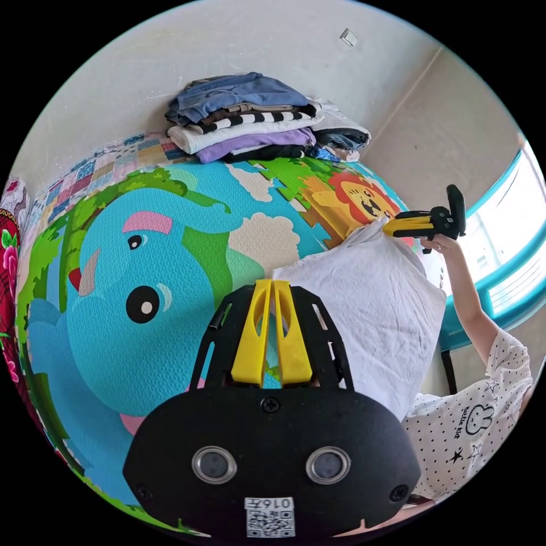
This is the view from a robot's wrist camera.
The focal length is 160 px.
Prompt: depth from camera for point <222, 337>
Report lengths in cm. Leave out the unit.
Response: 7.5

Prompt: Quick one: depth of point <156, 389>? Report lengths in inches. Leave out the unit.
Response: 4.6

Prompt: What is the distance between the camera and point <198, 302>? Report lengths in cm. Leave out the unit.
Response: 17.5

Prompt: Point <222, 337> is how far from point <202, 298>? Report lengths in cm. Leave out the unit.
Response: 12.1

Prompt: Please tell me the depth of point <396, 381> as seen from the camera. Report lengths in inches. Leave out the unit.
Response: 7.7

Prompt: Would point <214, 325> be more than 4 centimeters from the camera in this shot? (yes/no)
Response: Yes.

